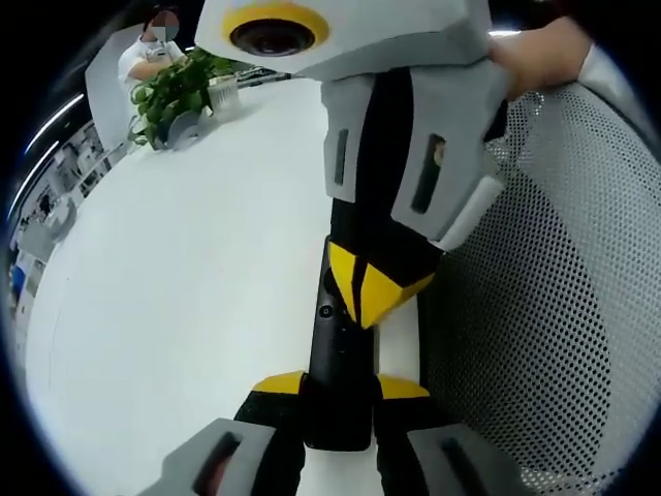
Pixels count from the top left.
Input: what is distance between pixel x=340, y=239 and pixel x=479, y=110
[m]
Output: 0.083 m
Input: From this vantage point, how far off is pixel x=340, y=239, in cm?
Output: 10.7 cm
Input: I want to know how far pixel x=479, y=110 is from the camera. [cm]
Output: 4.0 cm
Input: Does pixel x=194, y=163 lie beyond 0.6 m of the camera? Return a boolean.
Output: false
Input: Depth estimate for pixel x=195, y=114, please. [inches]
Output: 13.9 in
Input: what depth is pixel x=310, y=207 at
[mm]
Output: 209 mm
